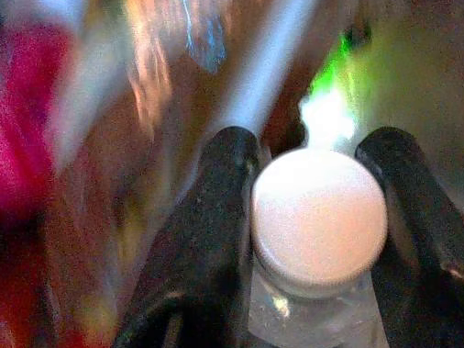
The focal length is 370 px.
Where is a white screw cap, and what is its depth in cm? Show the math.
Pixel: (318, 218)
Edge pixels: (319, 150), (319, 297)
Span in pixels = 297 - 150 = 147 px
Physical span ≈ 3.0 cm
Depth = focal length · physical span / span in pixels = 370 · 3.0 / 147 = 7.6 cm
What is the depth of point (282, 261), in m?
0.069
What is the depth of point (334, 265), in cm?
6.8
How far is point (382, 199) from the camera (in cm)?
7.6
